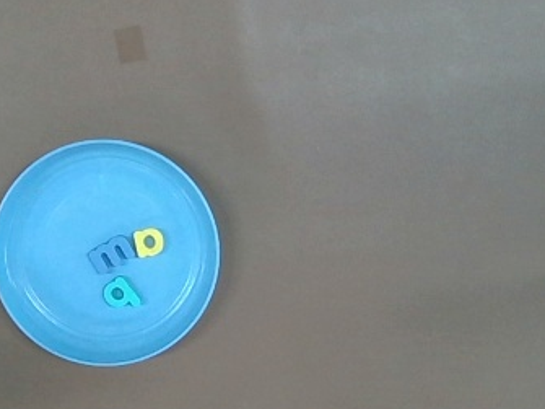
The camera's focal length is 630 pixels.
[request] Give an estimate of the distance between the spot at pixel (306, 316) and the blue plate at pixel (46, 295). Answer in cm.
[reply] 23.7 centimeters
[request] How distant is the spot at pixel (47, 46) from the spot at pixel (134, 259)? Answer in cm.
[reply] 20.2 centimeters
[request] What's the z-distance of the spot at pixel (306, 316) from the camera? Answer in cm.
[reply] 58.7 centimeters
